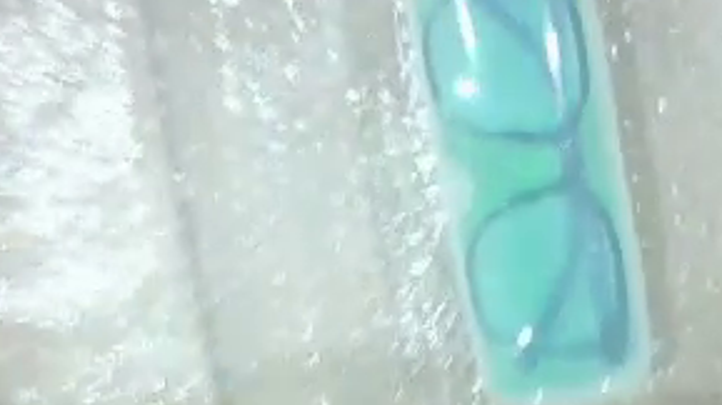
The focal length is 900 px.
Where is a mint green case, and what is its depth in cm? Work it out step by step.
Location: (508, 36)
Endpoints: (448, 190), (620, 160)
Size in the image = √((620 − 448)² + (190 − 160)²) = 175 px
Physical size ≈ 5.6 cm
Depth = focal length × physical size / size in the image = 900 × 5.6 / 175 = 28.8 cm
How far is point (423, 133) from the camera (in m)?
0.304
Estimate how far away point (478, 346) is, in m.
0.302
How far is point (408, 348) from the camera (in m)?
0.320
